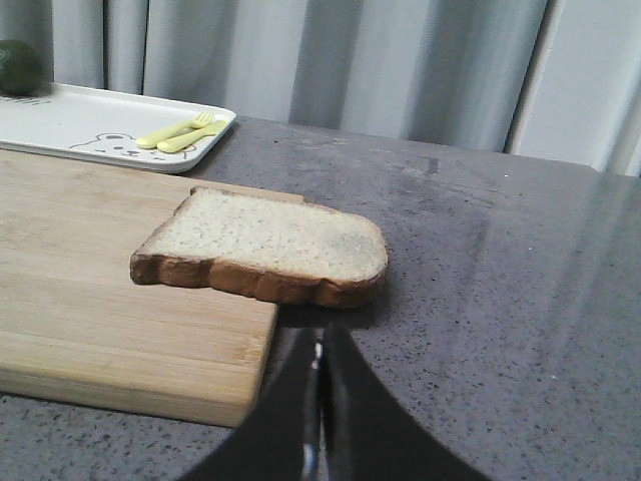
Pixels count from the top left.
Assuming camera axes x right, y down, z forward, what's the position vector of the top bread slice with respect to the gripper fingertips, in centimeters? [-2.8, -1.9, 16.9]
